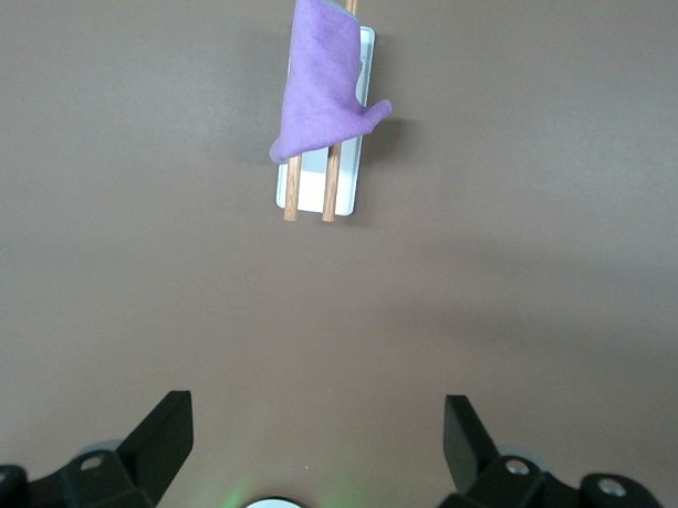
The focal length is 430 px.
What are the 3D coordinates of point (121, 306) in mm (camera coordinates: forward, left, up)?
(637, 323, -78)

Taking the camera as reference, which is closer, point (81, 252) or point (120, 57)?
point (120, 57)

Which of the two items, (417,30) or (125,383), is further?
(125,383)

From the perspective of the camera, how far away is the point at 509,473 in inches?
4.11

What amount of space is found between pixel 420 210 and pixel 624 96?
0.296 m

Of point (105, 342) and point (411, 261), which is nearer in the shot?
point (411, 261)

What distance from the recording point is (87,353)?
2.146 ft

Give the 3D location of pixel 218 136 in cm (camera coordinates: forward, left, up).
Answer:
(58.3, 16.3, 16.0)

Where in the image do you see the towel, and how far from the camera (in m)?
(316, 84), 0.424 m

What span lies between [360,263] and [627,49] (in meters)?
0.437

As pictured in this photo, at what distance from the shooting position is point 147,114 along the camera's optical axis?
0.583 meters

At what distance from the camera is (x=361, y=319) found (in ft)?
2.028

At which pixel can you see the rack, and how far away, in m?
(292,190), 0.462 m

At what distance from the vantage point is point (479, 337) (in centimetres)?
61.1

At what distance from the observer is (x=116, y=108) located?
0.585m

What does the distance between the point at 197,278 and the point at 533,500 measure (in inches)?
22.95

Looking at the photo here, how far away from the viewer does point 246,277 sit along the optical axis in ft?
2.024

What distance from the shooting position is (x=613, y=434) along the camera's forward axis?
0.624 m

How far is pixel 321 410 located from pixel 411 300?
0.218 m
